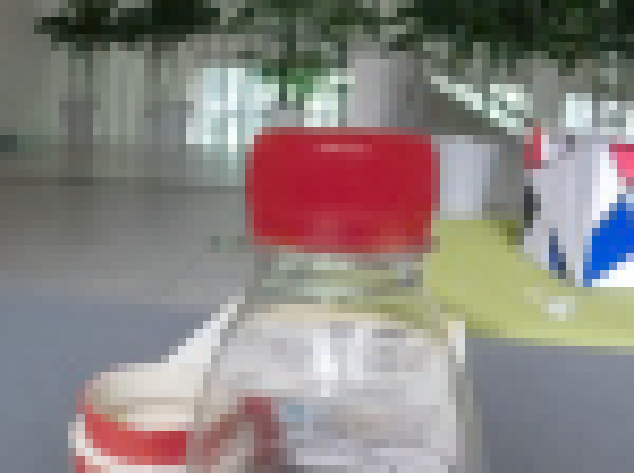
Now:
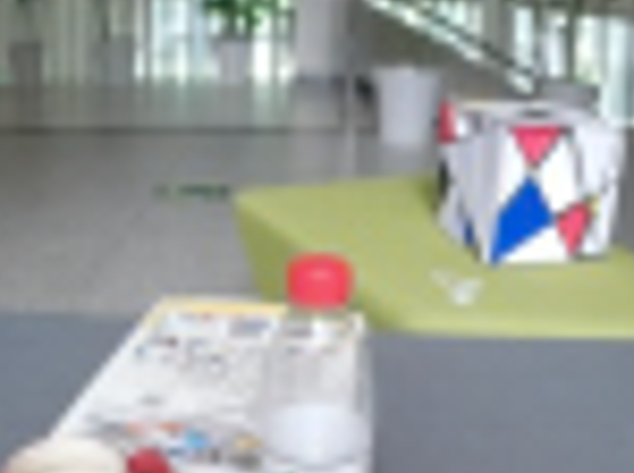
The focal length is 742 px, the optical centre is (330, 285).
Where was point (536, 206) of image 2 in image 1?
[629, 229]
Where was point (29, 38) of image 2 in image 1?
[82, 95]
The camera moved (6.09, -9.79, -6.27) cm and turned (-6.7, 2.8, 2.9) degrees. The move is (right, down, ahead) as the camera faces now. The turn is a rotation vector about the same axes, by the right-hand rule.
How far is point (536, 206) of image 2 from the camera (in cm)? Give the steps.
In image 1: (629, 229)
Lens distortion: too large to triangulate
Depth ~ 103.1 cm
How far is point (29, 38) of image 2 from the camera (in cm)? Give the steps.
In image 1: (82, 95)
Lens distortion: too large to triangulate
Depth ~ 614.0 cm
